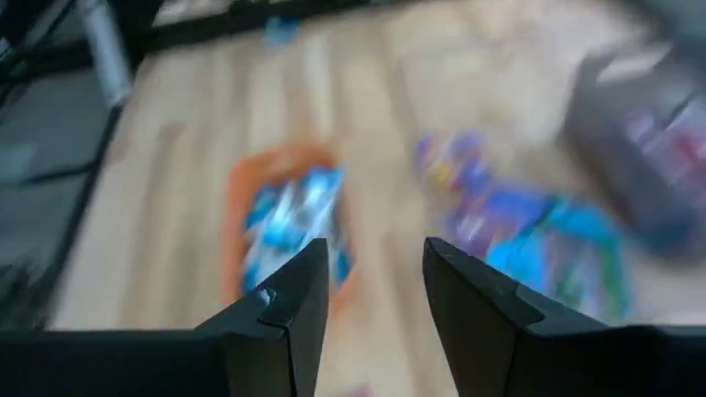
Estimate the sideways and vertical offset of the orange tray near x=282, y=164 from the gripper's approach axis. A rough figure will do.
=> Left: 8 cm, then down: 4 cm.
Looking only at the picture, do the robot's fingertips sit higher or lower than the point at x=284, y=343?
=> Higher.
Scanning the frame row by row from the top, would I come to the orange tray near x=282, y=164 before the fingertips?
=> Yes.
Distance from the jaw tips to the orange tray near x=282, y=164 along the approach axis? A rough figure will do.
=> Approximately 24 cm.
